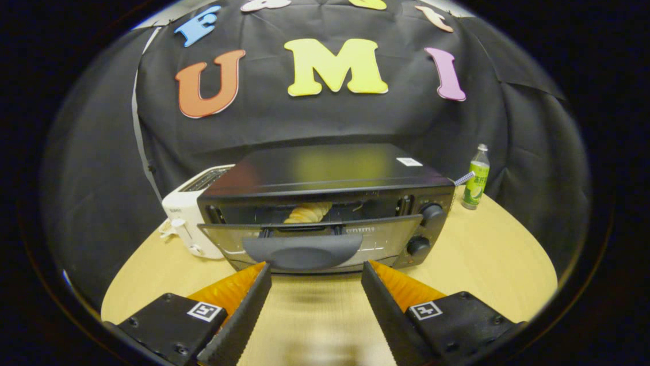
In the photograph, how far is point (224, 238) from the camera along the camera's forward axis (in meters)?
0.15

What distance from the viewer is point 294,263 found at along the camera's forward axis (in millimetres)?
139

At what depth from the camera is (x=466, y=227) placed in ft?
1.11

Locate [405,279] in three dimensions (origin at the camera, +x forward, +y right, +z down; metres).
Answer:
(0.102, 0.056, 0.075)

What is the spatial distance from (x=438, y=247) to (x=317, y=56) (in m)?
0.75

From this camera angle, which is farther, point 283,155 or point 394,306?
point 283,155

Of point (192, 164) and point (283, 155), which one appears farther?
point (192, 164)

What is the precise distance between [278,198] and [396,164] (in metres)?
0.17

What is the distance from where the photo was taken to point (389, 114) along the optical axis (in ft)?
1.90

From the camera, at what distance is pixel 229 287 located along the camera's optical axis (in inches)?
3.53

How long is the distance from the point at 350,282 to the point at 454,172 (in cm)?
71.9

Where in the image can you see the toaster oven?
(326,205)

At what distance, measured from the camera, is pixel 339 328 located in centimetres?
17.3

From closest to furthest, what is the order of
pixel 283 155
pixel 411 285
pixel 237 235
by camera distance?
pixel 411 285 → pixel 237 235 → pixel 283 155

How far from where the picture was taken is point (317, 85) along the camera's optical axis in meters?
0.54

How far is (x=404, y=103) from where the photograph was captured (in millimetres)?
564

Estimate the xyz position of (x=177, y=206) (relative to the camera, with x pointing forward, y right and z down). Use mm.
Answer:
(234, -247, 41)

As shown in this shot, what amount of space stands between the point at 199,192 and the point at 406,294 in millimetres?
326
